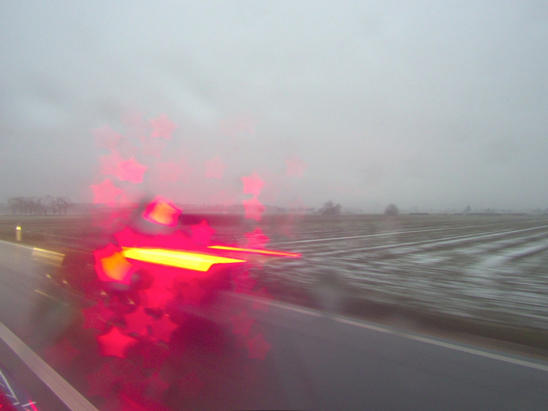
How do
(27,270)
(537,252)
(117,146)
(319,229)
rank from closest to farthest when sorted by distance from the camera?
(117,146) → (27,270) → (537,252) → (319,229)

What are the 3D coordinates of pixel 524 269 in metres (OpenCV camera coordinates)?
(11.12, 2.73, 15.26)

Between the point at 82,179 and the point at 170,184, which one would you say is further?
the point at 82,179

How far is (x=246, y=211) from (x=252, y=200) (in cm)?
71

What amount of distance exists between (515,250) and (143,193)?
2749 cm

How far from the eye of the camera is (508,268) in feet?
50.8

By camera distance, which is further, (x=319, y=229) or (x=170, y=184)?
(x=319, y=229)

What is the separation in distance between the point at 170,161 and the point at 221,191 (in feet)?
1.82

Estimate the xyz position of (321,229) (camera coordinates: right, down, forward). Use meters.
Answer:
(7.34, 3.64, 53.58)

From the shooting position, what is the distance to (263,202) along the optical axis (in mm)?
3965

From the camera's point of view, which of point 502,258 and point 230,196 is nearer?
point 230,196

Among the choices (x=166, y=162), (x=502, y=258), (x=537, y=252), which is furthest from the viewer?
(x=537, y=252)

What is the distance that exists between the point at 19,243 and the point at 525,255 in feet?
96.3

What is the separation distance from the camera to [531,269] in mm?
15118

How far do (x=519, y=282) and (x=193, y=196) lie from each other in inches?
539

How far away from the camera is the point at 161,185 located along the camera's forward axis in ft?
9.95

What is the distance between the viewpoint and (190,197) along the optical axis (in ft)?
11.4

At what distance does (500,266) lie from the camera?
16.3 metres

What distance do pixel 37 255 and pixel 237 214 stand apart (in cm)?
1251

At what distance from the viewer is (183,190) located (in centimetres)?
300

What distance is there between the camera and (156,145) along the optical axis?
3156mm

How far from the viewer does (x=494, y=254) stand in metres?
21.3

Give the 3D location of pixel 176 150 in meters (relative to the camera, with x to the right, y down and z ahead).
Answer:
(-0.86, -0.47, 3.00)
